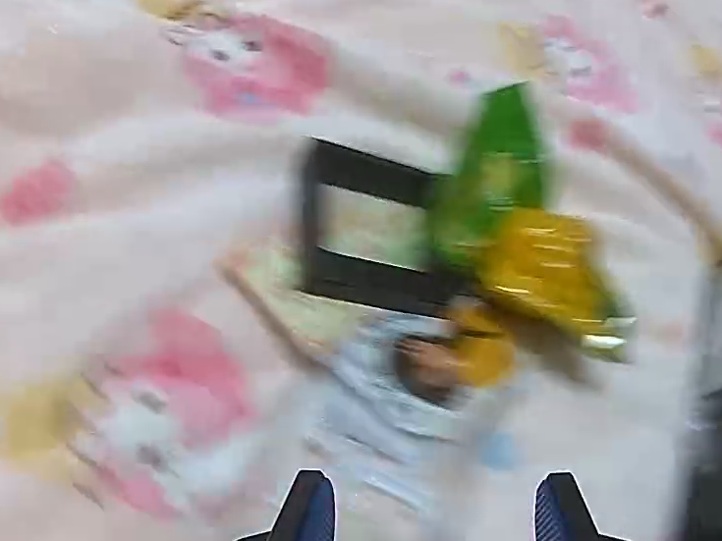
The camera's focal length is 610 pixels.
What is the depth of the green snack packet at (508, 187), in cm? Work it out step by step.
Real size: about 4.2 cm
Endpoints: (459, 162), (543, 205)
Size in the image = sqrt((543 - 459)^2 + (205 - 162)^2) = 94 px
Depth = focal length * real size / size in the image = 610 * 4.2 / 94 = 27.3 cm
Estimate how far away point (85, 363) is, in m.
0.18
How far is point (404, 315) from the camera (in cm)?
24.4
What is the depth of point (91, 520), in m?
0.17
